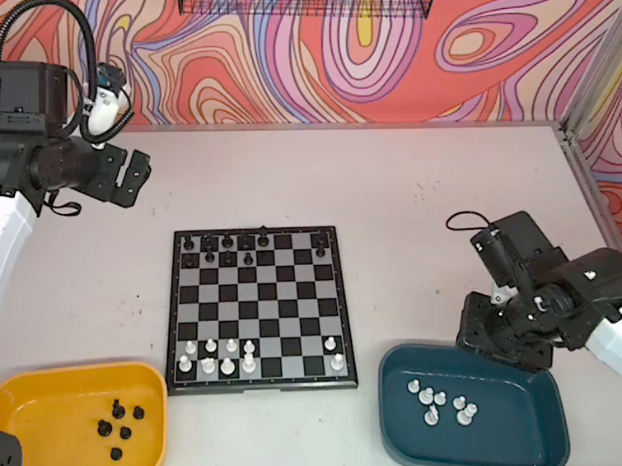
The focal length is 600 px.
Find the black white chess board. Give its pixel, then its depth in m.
(252, 309), 0.956 m
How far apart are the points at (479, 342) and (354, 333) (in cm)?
28.1
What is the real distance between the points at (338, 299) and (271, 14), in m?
0.522
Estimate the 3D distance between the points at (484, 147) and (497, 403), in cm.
59.9
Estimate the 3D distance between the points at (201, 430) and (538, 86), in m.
0.928
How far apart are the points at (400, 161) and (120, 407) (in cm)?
69.3
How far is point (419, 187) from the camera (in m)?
1.149
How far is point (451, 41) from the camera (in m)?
1.142
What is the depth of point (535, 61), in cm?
117.6
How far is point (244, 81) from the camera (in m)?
1.201
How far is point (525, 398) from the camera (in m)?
0.875
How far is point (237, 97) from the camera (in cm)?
122.7
